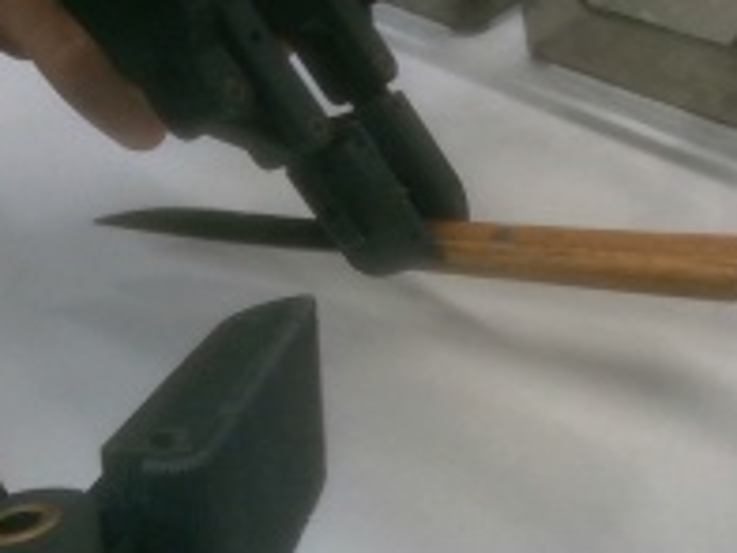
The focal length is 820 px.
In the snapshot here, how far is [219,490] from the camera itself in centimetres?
7.1

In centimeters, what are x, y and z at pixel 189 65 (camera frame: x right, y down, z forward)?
(-3.6, -4.3, 17.7)

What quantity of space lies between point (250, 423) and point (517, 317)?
16.5 centimetres

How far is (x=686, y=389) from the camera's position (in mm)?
201

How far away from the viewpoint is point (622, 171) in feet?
0.884

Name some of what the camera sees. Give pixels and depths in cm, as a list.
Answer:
- knife [456,242]: 21.8 cm

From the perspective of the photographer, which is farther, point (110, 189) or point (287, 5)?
point (110, 189)

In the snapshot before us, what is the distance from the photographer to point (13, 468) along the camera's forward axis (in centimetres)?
23.9

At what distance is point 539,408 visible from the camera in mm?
209

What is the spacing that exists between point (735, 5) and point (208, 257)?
18.8 cm

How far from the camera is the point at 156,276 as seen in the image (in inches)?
11.26

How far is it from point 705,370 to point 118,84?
15.8 centimetres

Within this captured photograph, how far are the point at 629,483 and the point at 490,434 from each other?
3.8cm

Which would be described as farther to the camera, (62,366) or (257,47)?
(62,366)

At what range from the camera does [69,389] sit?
25.6cm

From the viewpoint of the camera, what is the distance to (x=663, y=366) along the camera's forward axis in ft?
0.682

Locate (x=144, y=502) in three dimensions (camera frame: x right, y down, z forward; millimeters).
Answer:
(-18, 18, 69)

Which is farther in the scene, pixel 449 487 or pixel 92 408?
pixel 92 408
